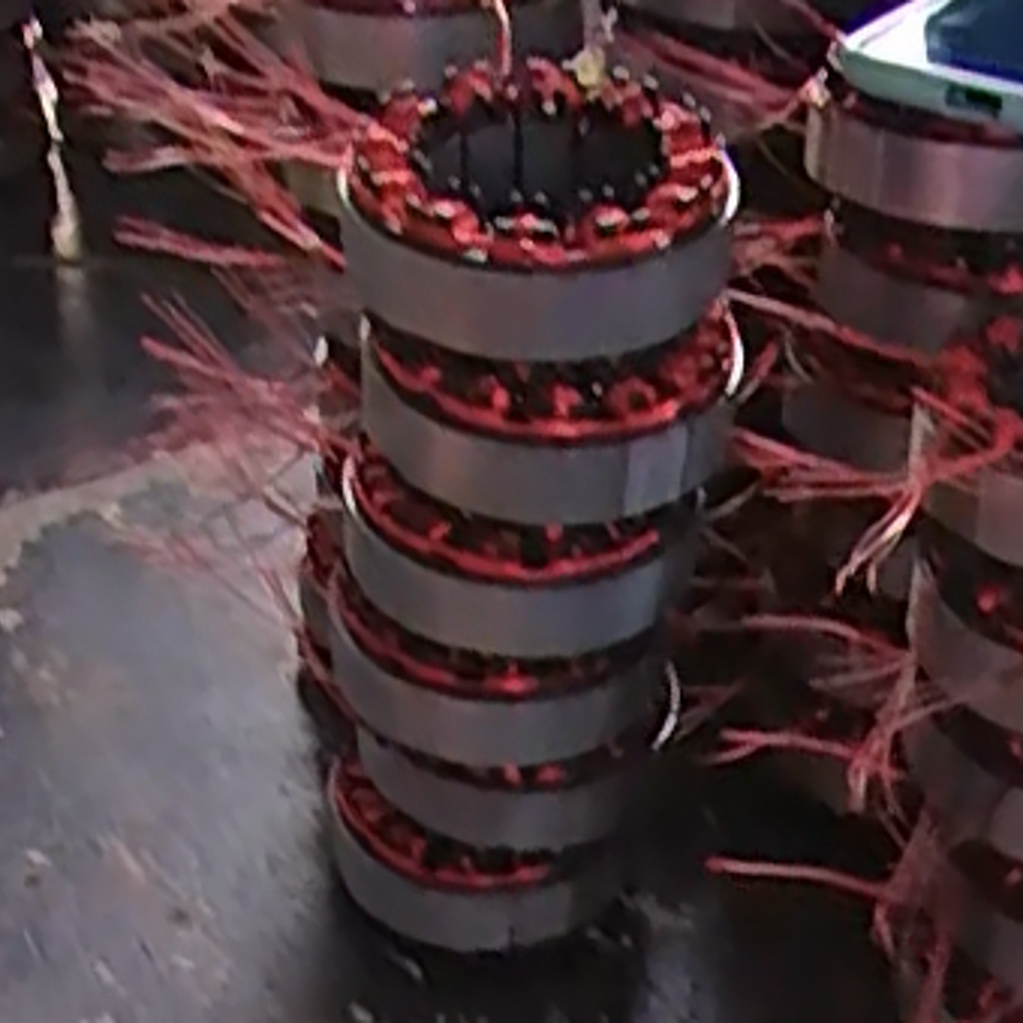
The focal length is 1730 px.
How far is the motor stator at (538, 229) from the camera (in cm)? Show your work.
Edge pixels: (342, 205), (737, 205)
Actual size ≈ 9.2 cm
Size in pixels = 737 - 342 = 395 px
Distance from the camera = focal length · actual size / size in pixels = 1730 · 9.2 / 395 = 40.3 cm
